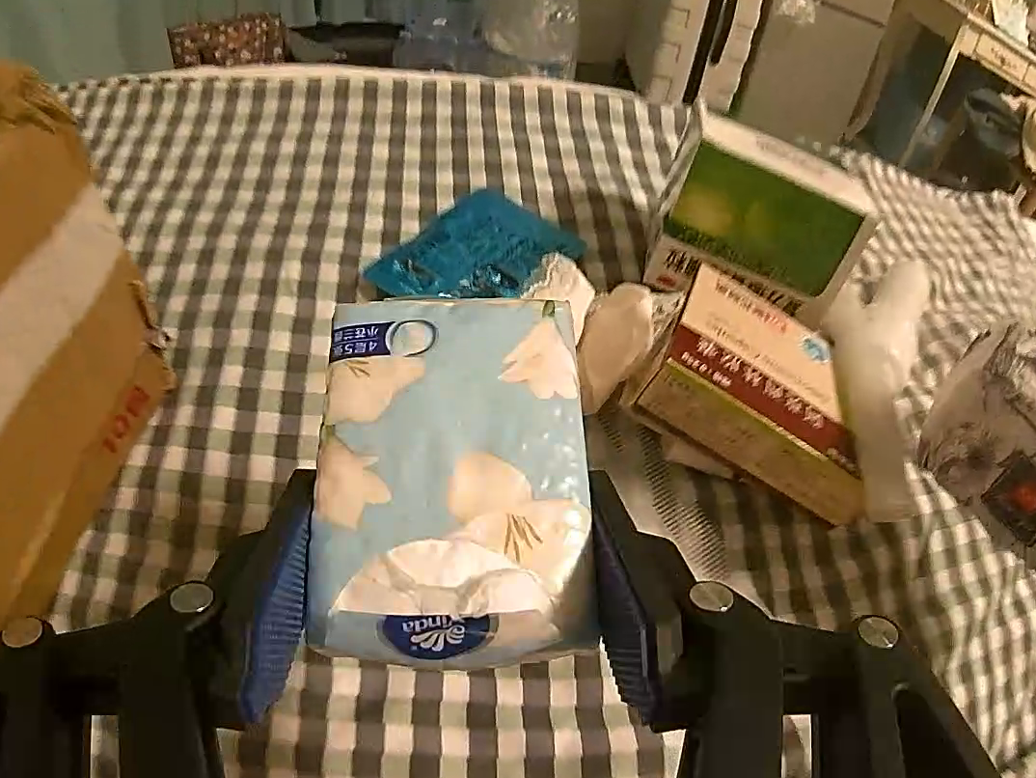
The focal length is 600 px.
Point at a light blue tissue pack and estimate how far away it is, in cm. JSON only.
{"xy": [451, 463], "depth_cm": 10.0}
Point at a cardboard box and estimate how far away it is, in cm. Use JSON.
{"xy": [741, 380], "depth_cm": 19.0}
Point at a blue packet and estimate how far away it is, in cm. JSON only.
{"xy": [483, 245], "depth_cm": 28.4}
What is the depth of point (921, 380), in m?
0.25
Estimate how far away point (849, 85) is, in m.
1.32
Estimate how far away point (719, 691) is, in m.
0.06
